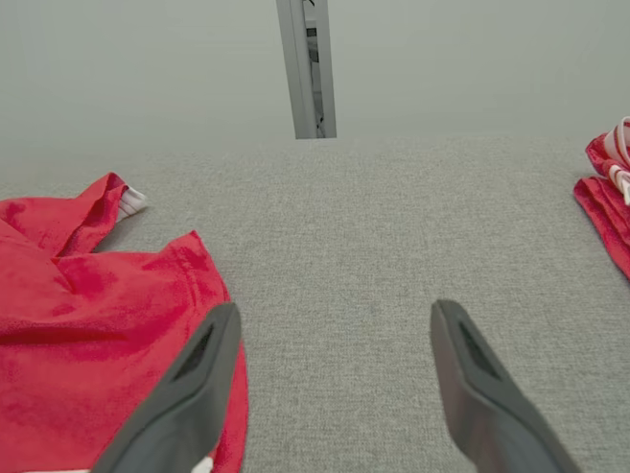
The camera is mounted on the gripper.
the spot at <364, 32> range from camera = 0.637 metres
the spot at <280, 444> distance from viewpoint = 0.180 metres
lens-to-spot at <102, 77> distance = 0.693 metres
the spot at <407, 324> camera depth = 0.221 metres
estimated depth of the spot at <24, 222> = 0.285 metres
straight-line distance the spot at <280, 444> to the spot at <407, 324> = 0.079 metres
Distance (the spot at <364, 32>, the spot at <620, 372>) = 0.555 metres
